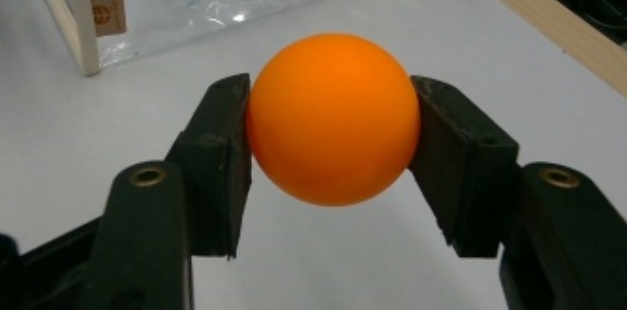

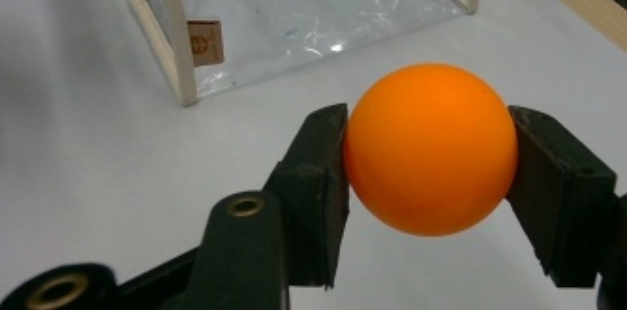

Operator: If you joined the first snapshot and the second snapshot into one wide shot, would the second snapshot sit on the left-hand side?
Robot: yes
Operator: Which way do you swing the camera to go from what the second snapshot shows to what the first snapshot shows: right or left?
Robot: right
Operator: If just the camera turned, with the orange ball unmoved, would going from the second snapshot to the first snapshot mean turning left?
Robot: no
